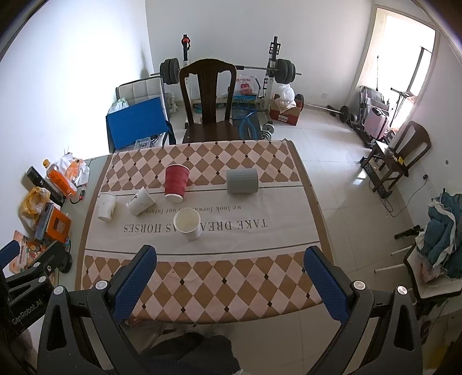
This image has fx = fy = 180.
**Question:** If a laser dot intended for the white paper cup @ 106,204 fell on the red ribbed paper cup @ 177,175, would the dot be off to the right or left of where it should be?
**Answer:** right

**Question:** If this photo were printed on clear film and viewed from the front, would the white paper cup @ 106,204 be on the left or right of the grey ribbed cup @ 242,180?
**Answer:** left

